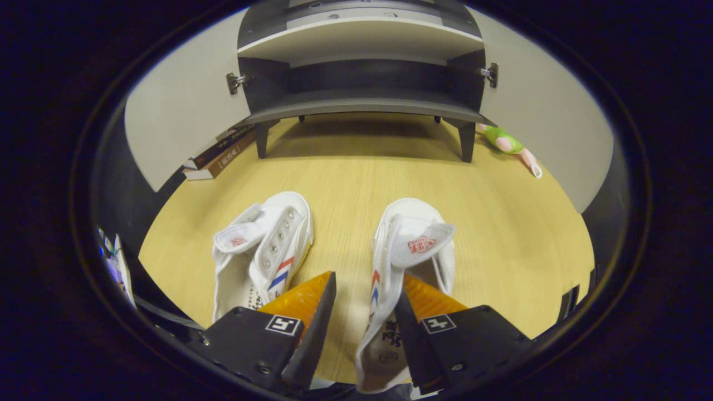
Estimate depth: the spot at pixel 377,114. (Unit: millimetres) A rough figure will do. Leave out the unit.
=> 541
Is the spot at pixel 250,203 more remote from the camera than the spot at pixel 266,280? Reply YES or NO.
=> YES
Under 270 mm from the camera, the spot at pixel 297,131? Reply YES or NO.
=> NO
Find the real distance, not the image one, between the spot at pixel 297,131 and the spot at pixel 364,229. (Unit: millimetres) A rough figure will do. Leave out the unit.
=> 429
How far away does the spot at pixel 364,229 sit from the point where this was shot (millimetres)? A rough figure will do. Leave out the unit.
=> 224
